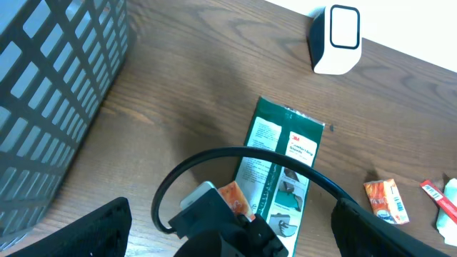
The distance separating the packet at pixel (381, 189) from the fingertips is 0.423 m.
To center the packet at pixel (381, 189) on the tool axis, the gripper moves 0.270 m to the right and 0.206 m down.
